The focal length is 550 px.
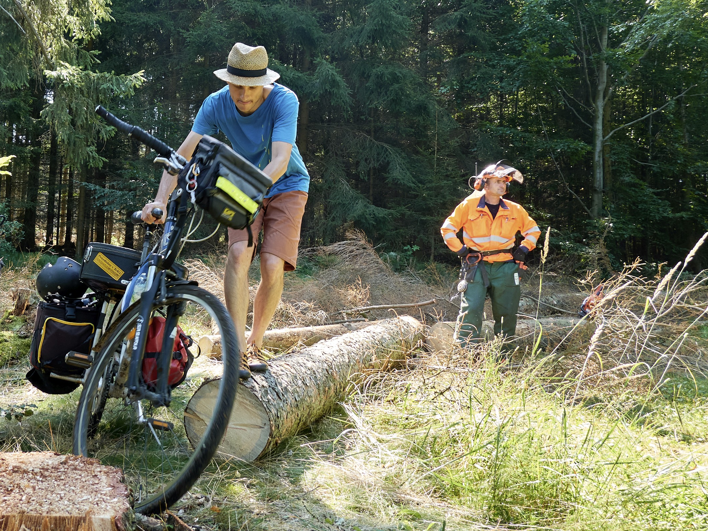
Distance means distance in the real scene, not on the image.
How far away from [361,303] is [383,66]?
9.84m

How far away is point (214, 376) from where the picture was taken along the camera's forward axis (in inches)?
119

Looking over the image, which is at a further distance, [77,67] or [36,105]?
[36,105]

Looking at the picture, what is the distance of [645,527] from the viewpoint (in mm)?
2125

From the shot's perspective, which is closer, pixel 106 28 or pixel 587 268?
pixel 587 268

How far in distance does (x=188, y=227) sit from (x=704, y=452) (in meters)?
2.70

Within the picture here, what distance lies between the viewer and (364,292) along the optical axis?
8024 mm

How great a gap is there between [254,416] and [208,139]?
154 centimetres

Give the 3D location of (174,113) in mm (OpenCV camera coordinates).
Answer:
(-5442, -4619, 16763)

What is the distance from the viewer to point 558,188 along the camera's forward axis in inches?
739

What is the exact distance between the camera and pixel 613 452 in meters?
2.58

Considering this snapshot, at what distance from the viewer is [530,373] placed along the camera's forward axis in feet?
11.3

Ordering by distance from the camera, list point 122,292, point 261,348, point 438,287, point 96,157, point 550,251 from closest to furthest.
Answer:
point 122,292 → point 261,348 → point 438,287 → point 96,157 → point 550,251

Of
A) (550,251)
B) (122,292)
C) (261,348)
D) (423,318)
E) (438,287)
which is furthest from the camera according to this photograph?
(550,251)

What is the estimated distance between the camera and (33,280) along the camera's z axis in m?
7.86

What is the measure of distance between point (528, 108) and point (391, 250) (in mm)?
7778

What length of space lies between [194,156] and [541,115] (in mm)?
18248

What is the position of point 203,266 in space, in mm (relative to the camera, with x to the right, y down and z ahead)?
(-2203, 22, 8110)

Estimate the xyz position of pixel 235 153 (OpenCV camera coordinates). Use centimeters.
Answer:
(-50, -47, 231)

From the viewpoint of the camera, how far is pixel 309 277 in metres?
10.3

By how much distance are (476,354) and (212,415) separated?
2958 millimetres

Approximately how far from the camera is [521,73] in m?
16.0

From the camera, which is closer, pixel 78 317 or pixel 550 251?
pixel 78 317
